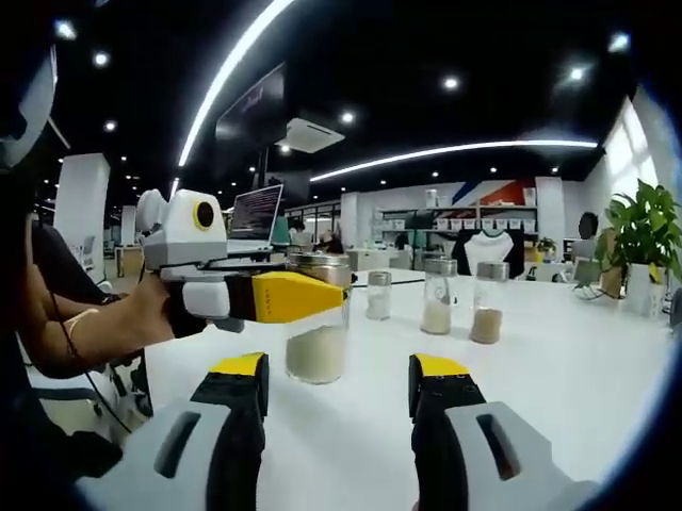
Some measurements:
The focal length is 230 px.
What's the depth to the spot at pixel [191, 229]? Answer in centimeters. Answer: 15.2 centimeters
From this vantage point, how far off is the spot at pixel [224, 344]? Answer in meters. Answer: 0.274 meters
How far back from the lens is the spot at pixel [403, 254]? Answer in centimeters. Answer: 428.7 centimeters
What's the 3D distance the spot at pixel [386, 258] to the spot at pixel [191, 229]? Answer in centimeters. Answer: 376.9 centimeters
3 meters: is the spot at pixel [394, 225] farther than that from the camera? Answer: yes
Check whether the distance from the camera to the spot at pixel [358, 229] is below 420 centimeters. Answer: no
